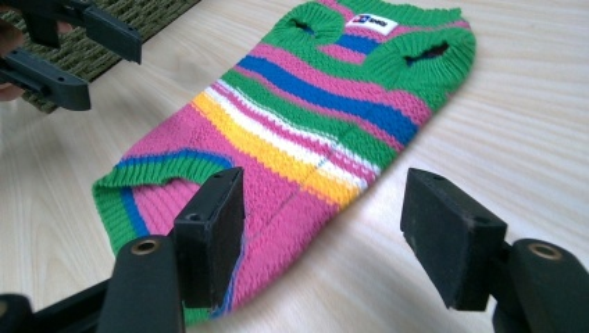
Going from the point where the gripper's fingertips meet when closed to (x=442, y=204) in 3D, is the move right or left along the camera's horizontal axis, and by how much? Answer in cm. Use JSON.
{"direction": "right", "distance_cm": 3.0}

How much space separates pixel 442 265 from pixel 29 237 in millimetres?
284

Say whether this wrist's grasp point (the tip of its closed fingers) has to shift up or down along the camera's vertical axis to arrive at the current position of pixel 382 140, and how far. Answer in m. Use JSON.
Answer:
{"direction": "up", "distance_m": 0.020}

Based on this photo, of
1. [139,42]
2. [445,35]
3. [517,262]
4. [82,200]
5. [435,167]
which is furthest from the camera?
[82,200]

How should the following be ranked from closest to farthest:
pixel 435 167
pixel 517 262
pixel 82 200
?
pixel 517 262
pixel 435 167
pixel 82 200

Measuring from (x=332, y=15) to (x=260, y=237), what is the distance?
0.19 metres

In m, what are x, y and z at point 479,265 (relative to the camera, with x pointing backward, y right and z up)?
(-0.069, 0.043, -0.023)

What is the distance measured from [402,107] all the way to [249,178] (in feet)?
0.31

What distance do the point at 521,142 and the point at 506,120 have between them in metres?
0.01

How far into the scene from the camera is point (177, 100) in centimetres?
26.8

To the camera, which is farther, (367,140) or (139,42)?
(139,42)

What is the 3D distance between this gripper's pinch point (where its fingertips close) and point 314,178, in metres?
0.05

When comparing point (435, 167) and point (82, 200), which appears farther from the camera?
point (82, 200)

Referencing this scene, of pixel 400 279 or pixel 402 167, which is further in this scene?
pixel 402 167

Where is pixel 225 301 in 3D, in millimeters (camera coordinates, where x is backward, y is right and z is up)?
(-135, -31, -61)

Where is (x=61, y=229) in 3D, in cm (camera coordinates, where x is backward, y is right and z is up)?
(-22.2, -17.2, -4.7)

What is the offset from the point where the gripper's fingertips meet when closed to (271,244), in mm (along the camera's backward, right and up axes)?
(-36, -20, -32)

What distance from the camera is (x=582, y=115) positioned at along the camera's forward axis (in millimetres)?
145

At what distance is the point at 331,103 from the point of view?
0.621 ft

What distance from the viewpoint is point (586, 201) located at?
0.410 ft

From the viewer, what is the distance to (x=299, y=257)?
0.497ft

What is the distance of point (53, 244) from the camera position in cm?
21.5

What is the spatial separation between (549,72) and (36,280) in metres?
0.34

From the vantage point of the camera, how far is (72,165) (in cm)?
26.4

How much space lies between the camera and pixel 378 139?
0.535ft

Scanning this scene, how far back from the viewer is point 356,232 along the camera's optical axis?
0.15 metres

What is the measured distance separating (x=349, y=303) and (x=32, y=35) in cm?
29.3
